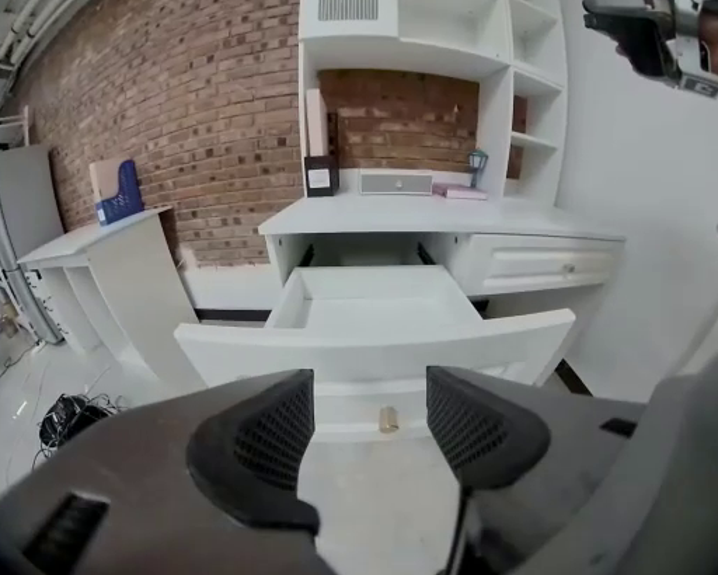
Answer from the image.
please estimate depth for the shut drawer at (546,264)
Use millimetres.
392 millimetres.

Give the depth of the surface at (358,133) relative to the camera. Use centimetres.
78.1 centimetres.

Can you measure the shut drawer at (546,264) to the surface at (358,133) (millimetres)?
865 millimetres.

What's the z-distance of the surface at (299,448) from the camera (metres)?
0.086 metres.

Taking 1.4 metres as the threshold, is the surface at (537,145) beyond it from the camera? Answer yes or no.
No.

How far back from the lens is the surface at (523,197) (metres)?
0.755 metres.

